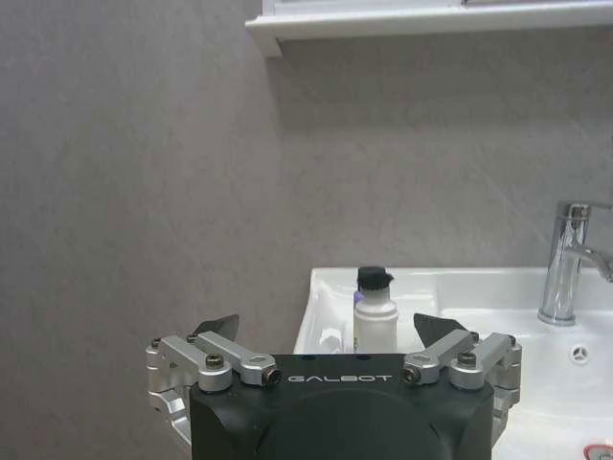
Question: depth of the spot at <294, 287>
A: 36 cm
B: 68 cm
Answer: B

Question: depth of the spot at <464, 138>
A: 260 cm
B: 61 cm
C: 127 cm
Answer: B

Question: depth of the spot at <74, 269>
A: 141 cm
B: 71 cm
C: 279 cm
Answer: B

